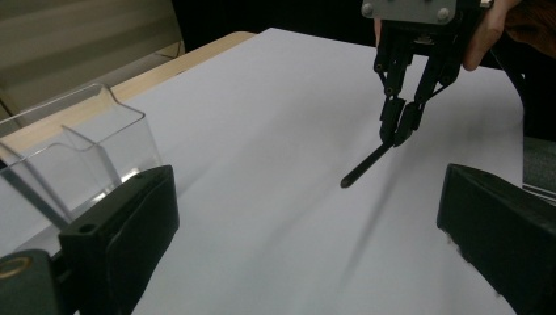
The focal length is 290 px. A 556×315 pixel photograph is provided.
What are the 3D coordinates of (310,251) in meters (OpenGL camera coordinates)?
(0.026, -0.077, -0.234)

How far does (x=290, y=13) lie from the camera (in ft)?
3.841

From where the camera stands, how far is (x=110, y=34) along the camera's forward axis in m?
1.416

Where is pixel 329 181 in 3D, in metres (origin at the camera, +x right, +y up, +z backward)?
(0.052, -0.025, -0.293)

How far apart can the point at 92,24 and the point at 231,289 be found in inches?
61.96

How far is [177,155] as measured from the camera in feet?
1.075

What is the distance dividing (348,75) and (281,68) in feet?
0.376

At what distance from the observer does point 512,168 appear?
0.303m

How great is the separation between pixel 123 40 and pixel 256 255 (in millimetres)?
1639

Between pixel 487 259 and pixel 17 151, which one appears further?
pixel 17 151

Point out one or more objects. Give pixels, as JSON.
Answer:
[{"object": "clear box", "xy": [79, 148]}, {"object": "pen", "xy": [363, 163]}]

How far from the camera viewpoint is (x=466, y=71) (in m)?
0.474

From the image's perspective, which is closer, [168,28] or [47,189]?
[47,189]

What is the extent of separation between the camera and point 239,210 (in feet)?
0.874

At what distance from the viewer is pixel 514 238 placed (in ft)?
0.215

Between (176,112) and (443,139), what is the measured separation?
34.9 centimetres

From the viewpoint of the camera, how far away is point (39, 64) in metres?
1.203

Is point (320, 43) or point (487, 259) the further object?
point (320, 43)
